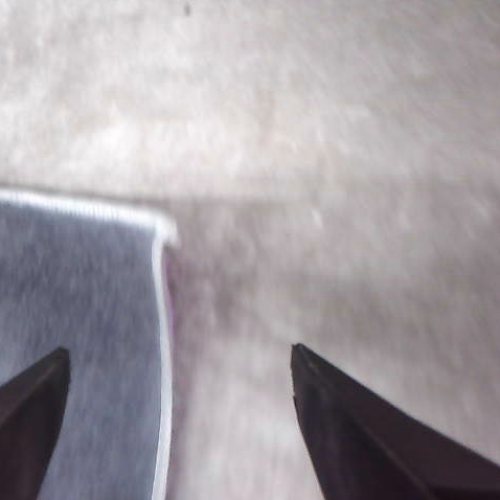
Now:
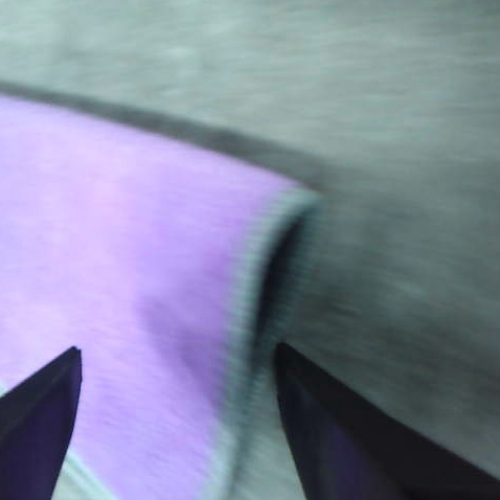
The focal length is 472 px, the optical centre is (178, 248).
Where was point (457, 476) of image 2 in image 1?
on the gripper
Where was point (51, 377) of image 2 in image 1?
on the gripper
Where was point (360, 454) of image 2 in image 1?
on the gripper
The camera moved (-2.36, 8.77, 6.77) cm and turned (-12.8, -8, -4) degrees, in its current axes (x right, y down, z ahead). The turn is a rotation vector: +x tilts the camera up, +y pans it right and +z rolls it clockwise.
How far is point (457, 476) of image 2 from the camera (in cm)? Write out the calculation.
Match in image 1: it moves with the camera, so can't triangulate
Depth by eye ~ 6.9 cm
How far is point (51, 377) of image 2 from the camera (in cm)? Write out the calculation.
Match in image 1: it moves with the camera, so can't triangulate
Depth by eye ~ 10.5 cm
